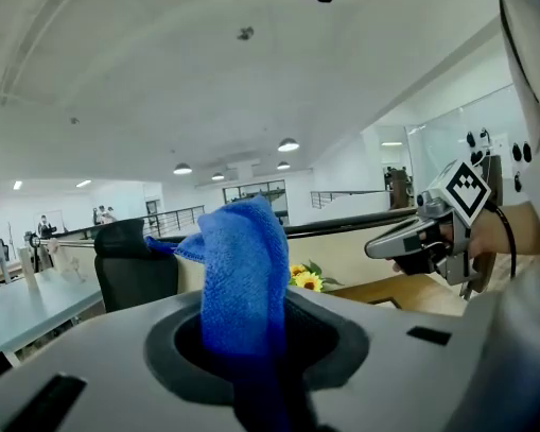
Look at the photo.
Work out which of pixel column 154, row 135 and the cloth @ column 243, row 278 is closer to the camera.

cloth @ column 243, row 278

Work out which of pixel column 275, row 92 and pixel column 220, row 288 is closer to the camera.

pixel column 220, row 288

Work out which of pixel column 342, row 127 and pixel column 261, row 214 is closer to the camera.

pixel column 261, row 214

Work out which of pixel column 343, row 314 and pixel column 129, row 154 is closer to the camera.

pixel column 343, row 314

